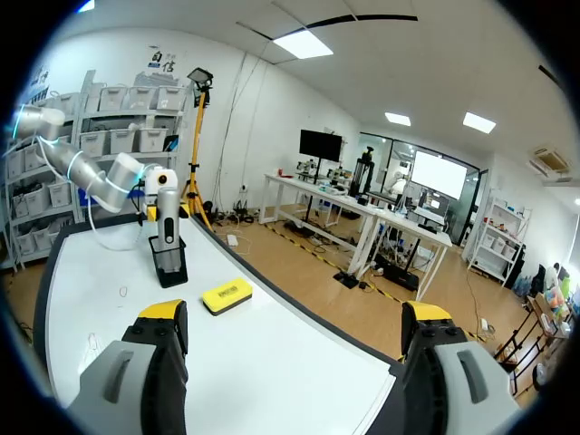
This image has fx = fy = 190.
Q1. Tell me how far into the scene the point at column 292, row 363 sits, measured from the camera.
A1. It's about 25.8 cm away.

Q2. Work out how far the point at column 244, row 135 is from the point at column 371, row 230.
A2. ~225.3 cm

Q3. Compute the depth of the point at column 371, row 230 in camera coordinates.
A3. Roughly 174.1 cm.

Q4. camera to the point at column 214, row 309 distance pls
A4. That's 31.6 cm.

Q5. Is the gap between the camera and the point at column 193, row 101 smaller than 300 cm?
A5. Yep.

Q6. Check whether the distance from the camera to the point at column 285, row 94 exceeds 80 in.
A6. Yep.

